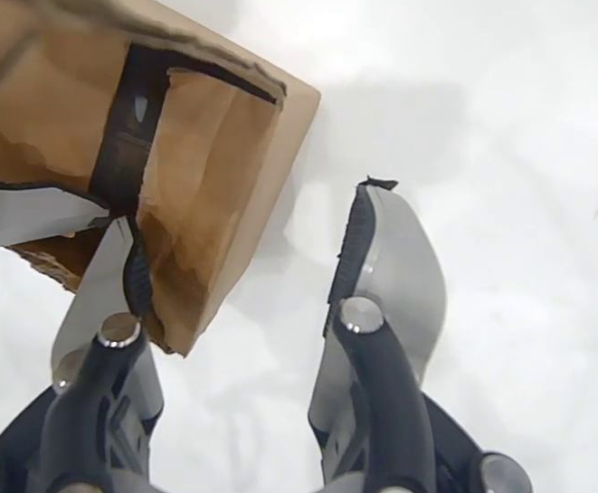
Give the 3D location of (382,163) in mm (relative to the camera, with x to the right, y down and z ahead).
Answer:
(31, -32, 175)

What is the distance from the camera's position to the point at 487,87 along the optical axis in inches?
6.30

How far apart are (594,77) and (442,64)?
0.170 ft

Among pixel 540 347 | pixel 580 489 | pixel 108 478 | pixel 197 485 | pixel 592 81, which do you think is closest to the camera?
pixel 108 478

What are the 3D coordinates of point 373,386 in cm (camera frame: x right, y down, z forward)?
(1.2, 2.4, 7.6)

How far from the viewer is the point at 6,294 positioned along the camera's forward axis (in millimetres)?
229

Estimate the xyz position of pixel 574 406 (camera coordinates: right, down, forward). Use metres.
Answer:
(0.117, 0.069, 0.198)

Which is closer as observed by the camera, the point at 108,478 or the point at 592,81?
the point at 108,478

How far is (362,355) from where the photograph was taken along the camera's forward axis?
0.267 feet

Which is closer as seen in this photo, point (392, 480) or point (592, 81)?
point (392, 480)

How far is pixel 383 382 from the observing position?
0.08 meters

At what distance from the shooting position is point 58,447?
0.204ft

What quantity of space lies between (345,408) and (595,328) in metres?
0.15

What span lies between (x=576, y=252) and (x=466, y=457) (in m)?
0.13

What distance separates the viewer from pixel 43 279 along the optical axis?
22.0cm

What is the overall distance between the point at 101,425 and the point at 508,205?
0.525 feet

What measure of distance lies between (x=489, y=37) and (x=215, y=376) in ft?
0.63

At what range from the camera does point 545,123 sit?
162 mm

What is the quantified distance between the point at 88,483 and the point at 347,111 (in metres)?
0.15

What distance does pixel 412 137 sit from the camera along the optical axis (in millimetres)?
170

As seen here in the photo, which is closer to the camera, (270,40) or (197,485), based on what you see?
(270,40)

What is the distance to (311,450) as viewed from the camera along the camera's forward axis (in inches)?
9.01

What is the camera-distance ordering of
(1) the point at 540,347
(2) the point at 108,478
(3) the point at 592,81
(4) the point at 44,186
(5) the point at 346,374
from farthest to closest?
(1) the point at 540,347
(3) the point at 592,81
(4) the point at 44,186
(5) the point at 346,374
(2) the point at 108,478
